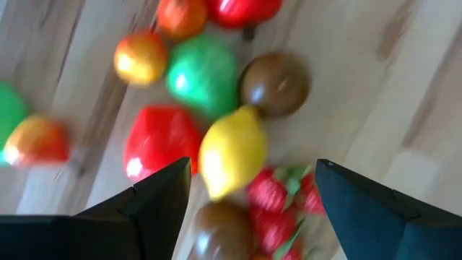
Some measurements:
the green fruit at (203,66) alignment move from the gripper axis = Left 2.9 centimetres; up 4.4 centimetres.
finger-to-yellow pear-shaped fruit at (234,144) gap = 4.0 centimetres.
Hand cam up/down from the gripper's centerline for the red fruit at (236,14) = Up.
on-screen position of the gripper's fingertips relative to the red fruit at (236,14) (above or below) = Below.
